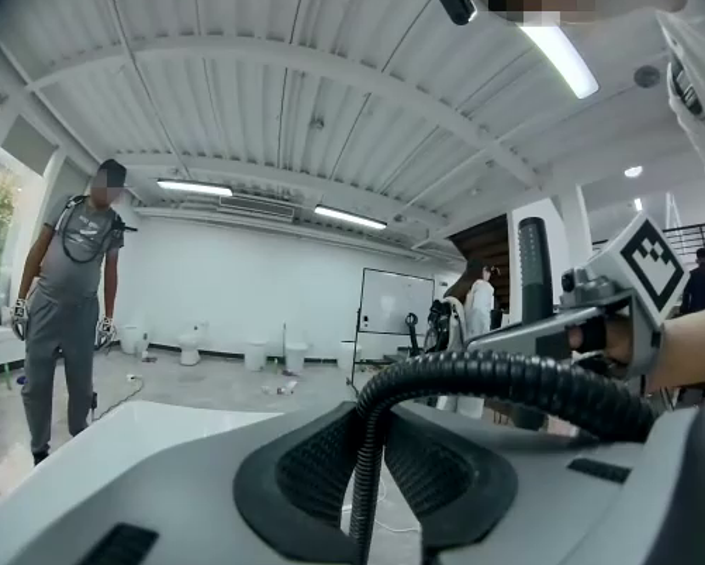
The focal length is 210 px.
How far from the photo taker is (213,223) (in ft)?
11.584

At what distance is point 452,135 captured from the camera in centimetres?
176.5

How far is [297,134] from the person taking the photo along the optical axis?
203.9cm

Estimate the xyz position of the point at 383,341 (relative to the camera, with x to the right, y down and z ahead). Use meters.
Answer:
(0.650, 1.251, 4.333)

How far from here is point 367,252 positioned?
176.88 inches

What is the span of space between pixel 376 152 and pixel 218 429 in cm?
270.8

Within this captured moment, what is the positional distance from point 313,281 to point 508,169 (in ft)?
11.433

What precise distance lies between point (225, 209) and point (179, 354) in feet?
8.791

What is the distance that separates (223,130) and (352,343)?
3.776 metres

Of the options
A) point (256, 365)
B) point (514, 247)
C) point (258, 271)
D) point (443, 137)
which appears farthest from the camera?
point (258, 271)

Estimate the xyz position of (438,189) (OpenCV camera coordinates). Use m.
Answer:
(1.154, -1.295, 2.681)

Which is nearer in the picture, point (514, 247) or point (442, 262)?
point (514, 247)

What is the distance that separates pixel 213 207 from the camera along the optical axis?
3.352 metres

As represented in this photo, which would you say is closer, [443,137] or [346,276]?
[443,137]

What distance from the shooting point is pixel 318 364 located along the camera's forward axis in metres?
3.921

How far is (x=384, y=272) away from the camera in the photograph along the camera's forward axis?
2.983 m

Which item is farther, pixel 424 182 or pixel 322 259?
pixel 322 259

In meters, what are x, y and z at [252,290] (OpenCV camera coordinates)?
(-1.808, 0.133, 3.676)

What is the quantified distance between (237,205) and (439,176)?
303.3 cm

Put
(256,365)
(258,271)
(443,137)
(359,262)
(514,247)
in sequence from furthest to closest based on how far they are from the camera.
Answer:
1. (359,262)
2. (258,271)
3. (256,365)
4. (514,247)
5. (443,137)

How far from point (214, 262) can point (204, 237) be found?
521mm

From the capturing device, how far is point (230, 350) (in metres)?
3.459

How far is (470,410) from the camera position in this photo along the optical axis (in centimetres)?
110.3
